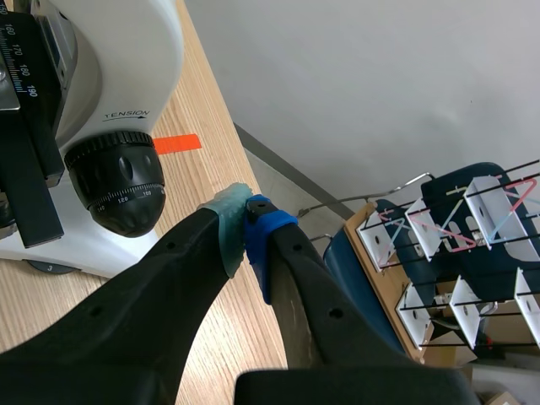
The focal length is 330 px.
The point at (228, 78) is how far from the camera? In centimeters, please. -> Estimated at 115.9 cm.
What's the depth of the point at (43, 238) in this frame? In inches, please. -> Close to 5.2 in.
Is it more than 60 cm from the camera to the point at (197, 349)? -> No
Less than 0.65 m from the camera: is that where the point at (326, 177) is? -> No
